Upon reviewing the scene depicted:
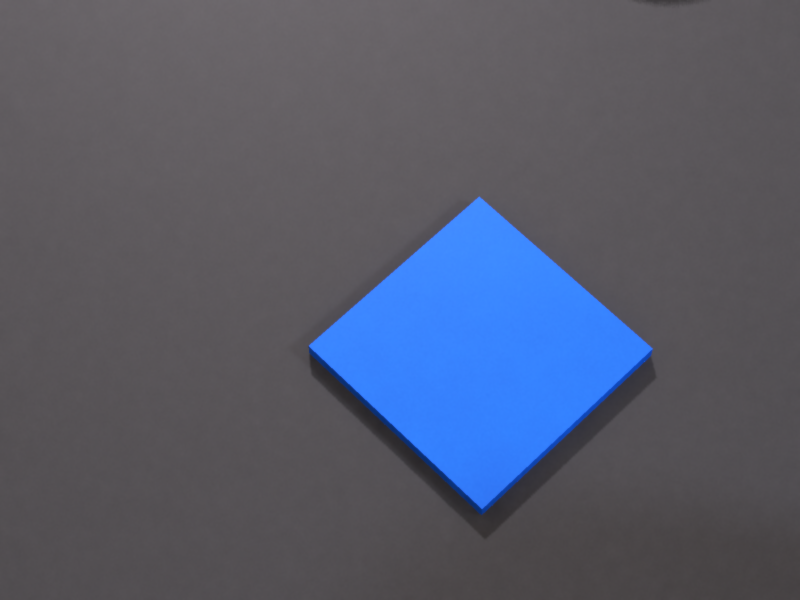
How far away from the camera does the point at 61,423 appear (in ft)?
1.547

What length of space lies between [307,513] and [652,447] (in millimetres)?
77

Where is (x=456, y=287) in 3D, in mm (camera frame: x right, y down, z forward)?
(13, -3, 482)

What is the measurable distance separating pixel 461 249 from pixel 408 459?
0.168 ft

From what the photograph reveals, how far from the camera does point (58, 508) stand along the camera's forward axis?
18.22 inches

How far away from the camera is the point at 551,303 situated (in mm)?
480

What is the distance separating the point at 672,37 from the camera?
0.516 meters

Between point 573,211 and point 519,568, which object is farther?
point 573,211

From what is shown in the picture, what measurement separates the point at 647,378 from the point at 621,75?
0.260 feet

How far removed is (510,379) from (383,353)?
2.9cm

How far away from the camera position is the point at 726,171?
0.500 m

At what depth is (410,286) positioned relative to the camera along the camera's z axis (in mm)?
482

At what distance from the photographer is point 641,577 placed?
0.456 m

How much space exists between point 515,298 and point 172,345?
78 millimetres

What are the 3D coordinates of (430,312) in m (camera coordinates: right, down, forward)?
(0.007, 0.003, 0.479)

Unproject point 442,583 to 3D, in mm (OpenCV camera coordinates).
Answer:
(9, 60, 455)

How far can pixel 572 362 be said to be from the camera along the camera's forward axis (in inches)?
18.66

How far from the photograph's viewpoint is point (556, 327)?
18.81 inches

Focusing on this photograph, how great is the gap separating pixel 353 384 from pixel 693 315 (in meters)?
0.079
